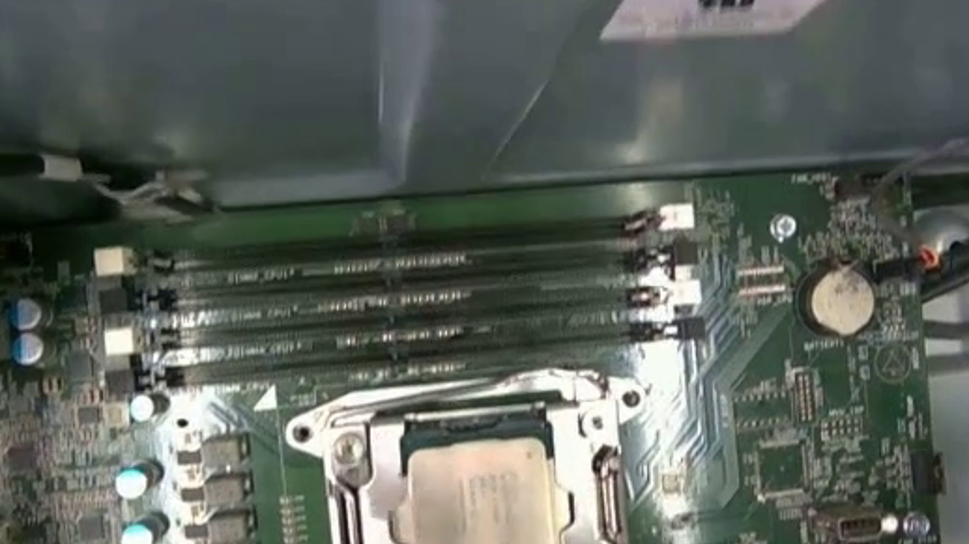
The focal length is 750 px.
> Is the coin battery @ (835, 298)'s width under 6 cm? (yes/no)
yes
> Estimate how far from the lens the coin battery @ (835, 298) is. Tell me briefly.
The coin battery @ (835, 298) lies at roughly 21.8 cm from the camera.
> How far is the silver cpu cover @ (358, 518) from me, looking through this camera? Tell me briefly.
Relative to the camera, the silver cpu cover @ (358, 518) sits at a depth of 20.3 cm.
